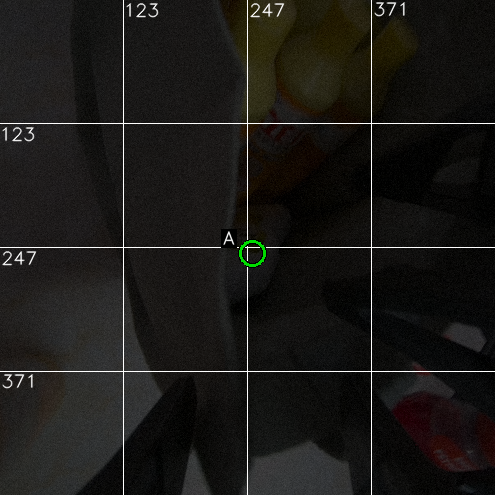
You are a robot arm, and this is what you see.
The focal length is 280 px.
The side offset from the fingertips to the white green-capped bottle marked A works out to 0.4 in left.
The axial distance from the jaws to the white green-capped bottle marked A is 4.8 in.
